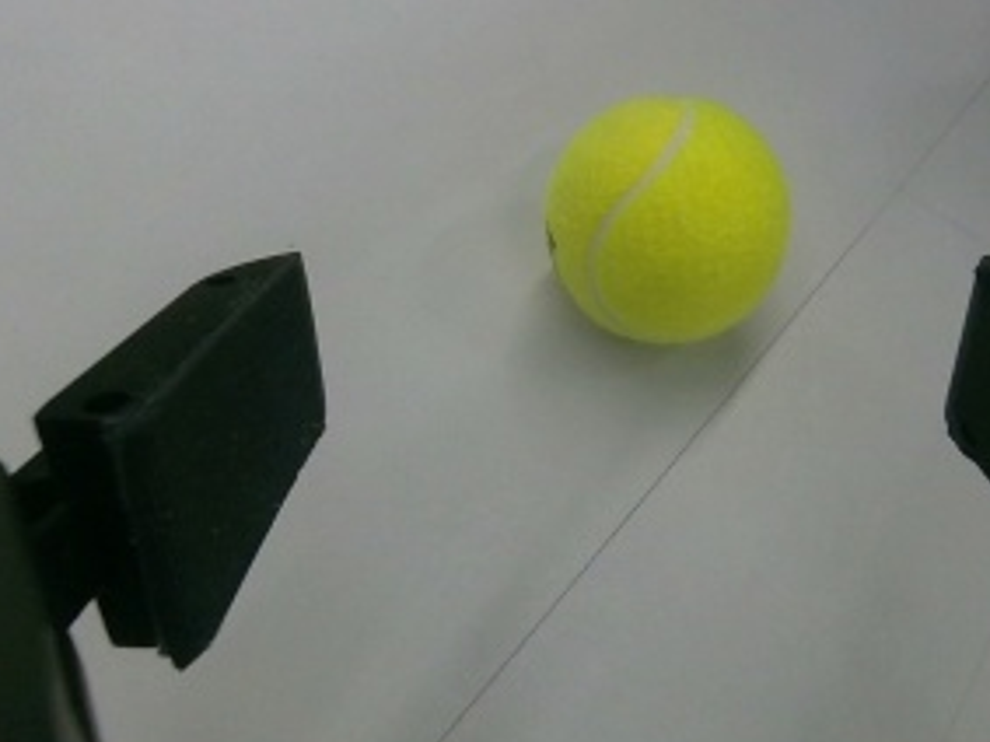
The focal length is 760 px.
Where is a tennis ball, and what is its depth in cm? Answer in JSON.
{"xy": [669, 218], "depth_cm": 18.0}
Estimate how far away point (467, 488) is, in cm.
19.6
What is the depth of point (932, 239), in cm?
26.9
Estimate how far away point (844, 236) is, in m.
0.264
